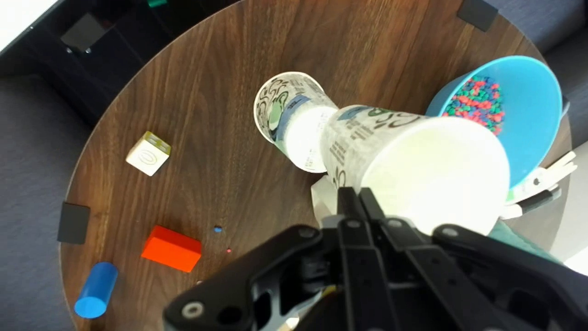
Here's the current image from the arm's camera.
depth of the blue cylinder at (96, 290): 0.37 metres
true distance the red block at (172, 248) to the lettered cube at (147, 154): 0.12 metres
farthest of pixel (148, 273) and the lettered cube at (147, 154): Pixel (148, 273)
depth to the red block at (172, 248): 0.39 metres
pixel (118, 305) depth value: 0.44 metres
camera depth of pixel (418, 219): 0.20 metres
